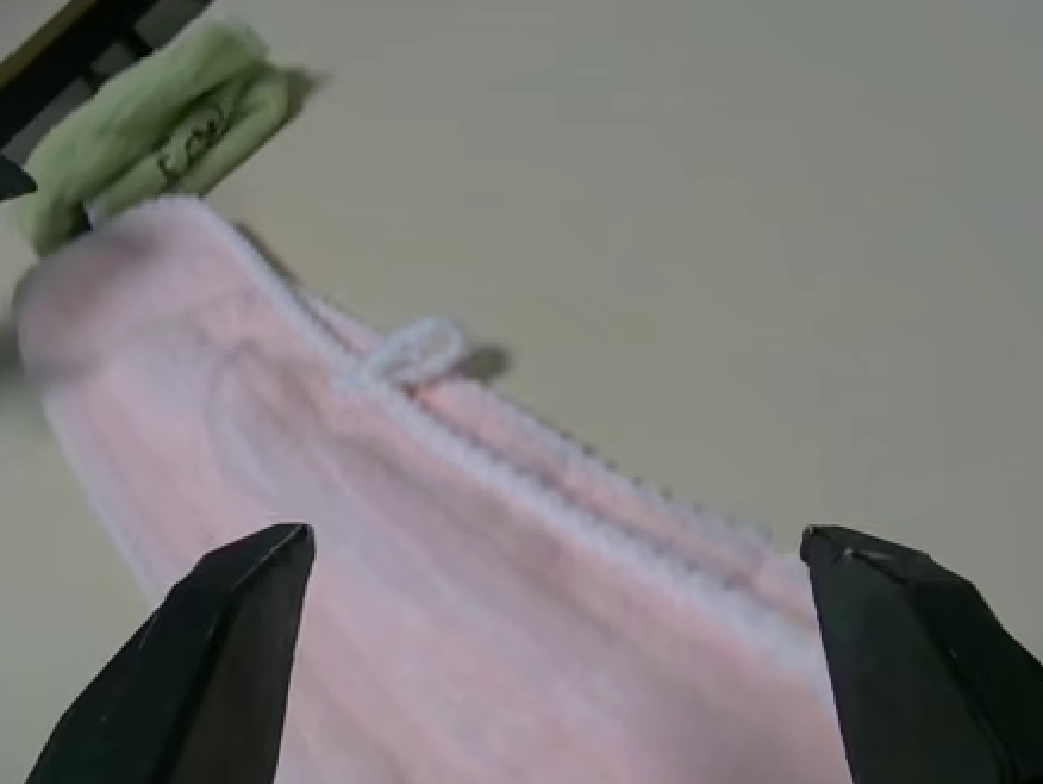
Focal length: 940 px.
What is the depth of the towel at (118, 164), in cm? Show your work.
Actual size ≈ 16.1 cm
Endpoints: (25, 231), (265, 59)
Apparent size = √((265 − 25)² + (231 − 59)²) = 295 px
Distance from the camera = focal length × actual size ÷ apparent size = 940 × 16.1 ÷ 295 = 51.3 cm
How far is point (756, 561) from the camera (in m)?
0.221
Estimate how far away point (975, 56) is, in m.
0.287
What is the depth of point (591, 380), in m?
0.283
